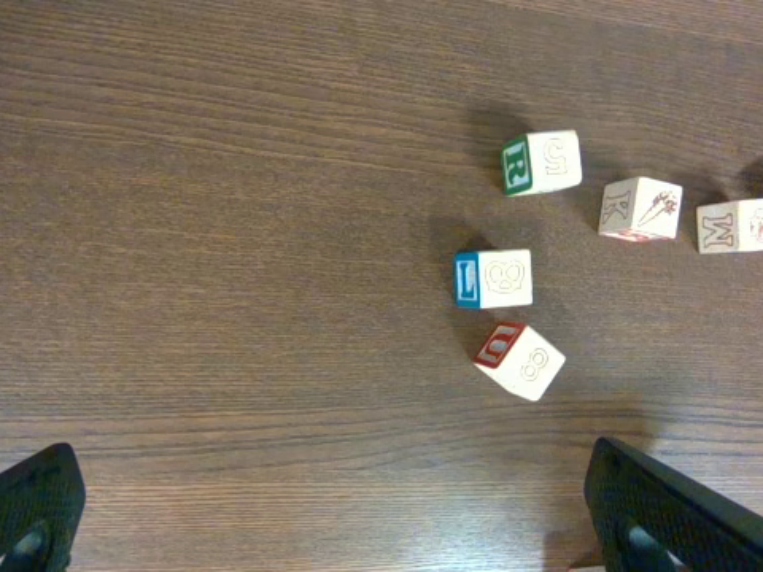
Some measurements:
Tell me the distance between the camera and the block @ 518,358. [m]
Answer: The distance from the camera to the block @ 518,358 is 0.275 m.
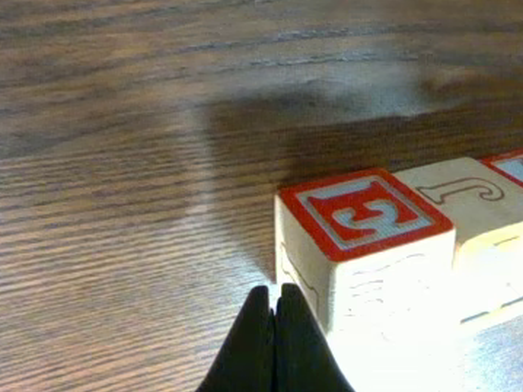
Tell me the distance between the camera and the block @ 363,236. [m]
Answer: The distance from the camera to the block @ 363,236 is 0.096 m.
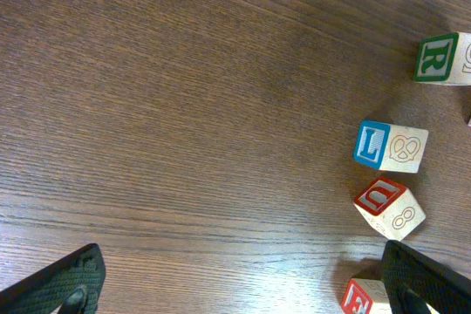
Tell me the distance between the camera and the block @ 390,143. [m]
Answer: The distance from the camera to the block @ 390,143 is 0.180 m.
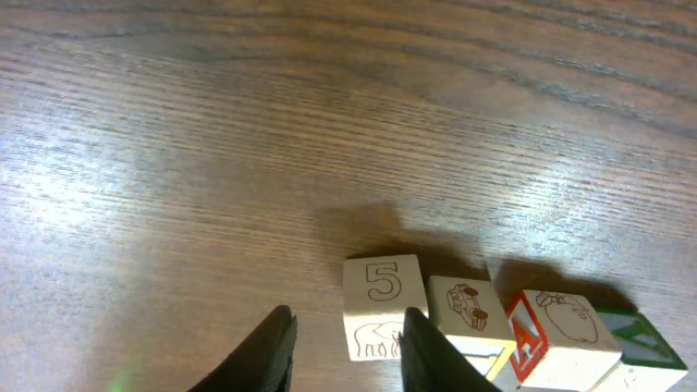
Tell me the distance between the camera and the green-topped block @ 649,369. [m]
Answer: The distance from the camera to the green-topped block @ 649,369 is 0.141 m.
